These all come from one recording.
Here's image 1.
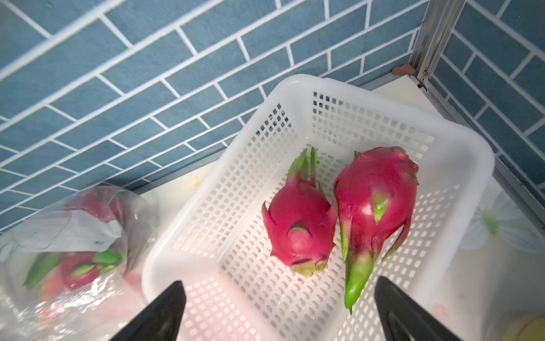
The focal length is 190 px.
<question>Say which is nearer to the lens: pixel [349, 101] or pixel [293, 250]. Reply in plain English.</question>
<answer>Pixel [293, 250].</answer>
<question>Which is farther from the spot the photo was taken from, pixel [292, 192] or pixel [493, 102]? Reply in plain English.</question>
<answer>Pixel [493, 102] lies farther out.</answer>
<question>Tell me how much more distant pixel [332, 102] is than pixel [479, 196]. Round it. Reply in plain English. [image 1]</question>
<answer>Roughly 0.11 meters farther from the camera.</answer>
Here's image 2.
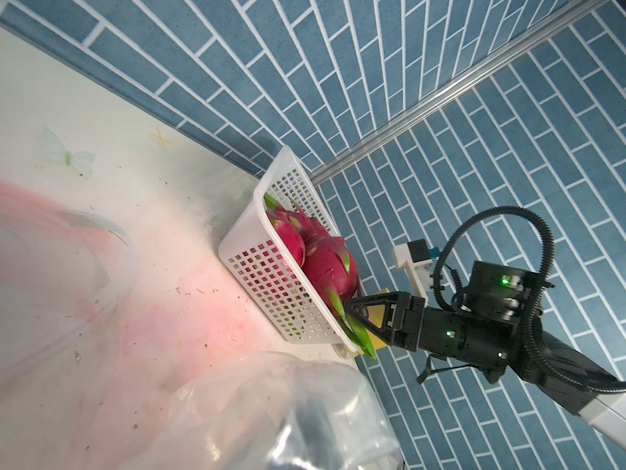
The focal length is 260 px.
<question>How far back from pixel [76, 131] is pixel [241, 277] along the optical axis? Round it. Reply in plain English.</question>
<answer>About 0.10 meters further away.</answer>
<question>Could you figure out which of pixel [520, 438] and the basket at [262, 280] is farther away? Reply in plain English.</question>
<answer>Pixel [520, 438], I'd say.</answer>
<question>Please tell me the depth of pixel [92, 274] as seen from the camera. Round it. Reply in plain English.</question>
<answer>Its depth is about 0.20 meters.</answer>
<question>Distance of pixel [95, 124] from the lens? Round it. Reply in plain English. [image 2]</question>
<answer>Roughly 0.27 meters from the viewpoint.</answer>
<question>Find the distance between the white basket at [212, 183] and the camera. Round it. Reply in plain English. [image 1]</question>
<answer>About 0.27 meters from the camera.</answer>
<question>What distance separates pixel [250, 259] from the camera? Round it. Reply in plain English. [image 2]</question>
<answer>Its depth is about 0.34 meters.</answer>
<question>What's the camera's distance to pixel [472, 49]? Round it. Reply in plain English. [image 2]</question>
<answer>0.62 meters, roughly.</answer>
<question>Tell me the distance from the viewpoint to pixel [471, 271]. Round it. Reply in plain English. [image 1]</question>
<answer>Around 0.24 meters.</answer>
